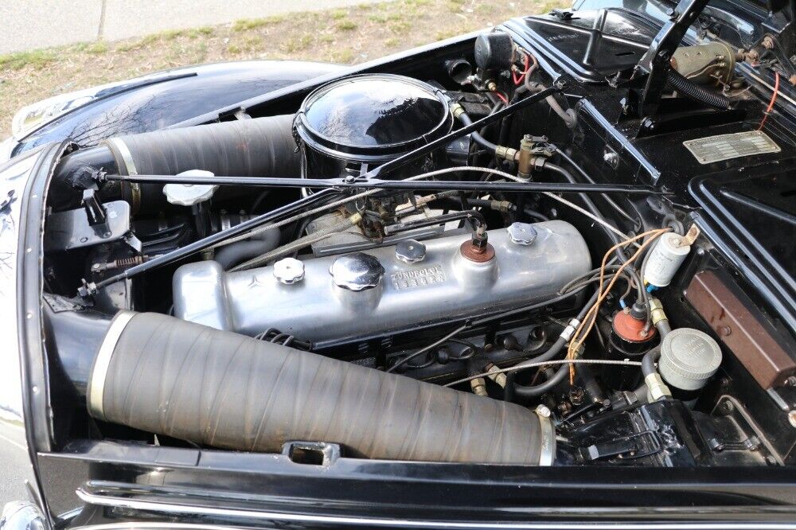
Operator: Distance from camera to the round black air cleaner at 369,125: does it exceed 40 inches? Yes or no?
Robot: yes
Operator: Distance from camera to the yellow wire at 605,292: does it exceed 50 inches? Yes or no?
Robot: yes
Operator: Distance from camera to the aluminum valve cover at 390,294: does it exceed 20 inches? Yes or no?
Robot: yes
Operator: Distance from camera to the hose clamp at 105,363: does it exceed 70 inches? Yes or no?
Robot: no
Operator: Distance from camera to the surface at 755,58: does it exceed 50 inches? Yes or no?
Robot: yes
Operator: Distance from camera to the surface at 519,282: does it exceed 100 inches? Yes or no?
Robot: no
